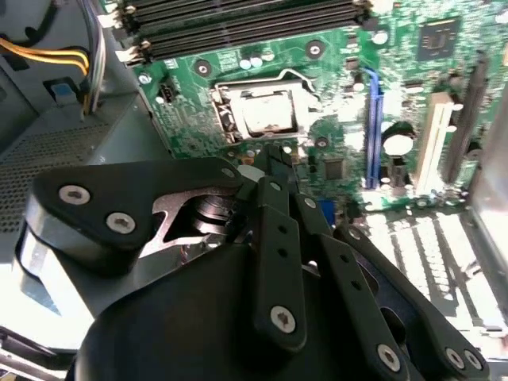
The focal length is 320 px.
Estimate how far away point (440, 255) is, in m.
0.247
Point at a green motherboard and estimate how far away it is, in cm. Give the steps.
Pixel: (300, 91)
Edge pixels: (150, 105), (498, 105)
Span in the image = 498 − 150 = 348 px
Actual span ≈ 23.9 cm
Distance = focal length × actual span / span in the image = 320 × 23.9 / 348 = 22.0 cm
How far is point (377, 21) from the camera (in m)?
0.159
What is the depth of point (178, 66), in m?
0.208
